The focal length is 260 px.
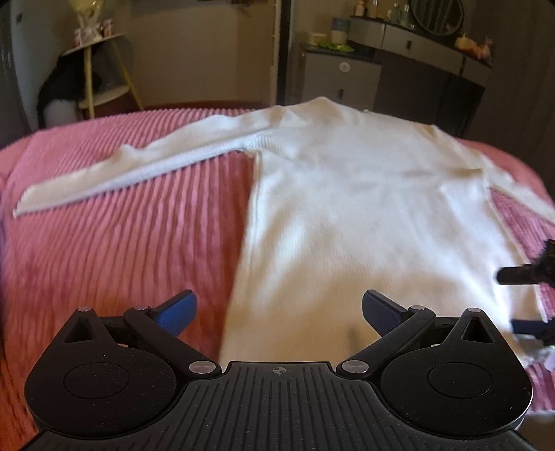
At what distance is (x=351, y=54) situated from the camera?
41.49 inches

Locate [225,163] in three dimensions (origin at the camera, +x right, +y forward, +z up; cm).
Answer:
(-6.9, 32.9, 9.0)

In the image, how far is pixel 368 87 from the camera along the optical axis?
1.14 m

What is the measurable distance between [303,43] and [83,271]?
1.55 m

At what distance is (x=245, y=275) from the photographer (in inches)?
8.51

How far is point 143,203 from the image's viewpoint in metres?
0.27

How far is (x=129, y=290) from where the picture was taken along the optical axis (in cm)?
19.4

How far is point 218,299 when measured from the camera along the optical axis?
0.659 feet

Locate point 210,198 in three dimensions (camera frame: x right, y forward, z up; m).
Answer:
(-0.075, 0.280, 0.037)

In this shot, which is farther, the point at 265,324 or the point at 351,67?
the point at 351,67

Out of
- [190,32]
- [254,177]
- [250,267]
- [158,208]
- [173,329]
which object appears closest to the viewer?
[173,329]

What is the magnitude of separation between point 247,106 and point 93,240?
167.8cm

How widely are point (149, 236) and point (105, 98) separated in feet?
5.44

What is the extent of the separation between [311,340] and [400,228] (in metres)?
0.16

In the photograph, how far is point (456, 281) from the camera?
218mm

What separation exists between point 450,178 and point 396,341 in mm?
371

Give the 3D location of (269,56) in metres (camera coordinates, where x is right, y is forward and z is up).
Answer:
(-0.061, 1.408, 1.140)

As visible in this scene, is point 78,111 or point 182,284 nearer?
point 182,284

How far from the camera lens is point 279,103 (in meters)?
1.40

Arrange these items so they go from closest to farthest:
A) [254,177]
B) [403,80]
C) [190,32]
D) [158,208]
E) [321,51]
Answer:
[158,208] → [254,177] → [321,51] → [190,32] → [403,80]

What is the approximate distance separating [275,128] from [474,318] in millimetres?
392

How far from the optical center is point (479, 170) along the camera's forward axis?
33.4 centimetres

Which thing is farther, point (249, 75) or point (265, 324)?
point (249, 75)
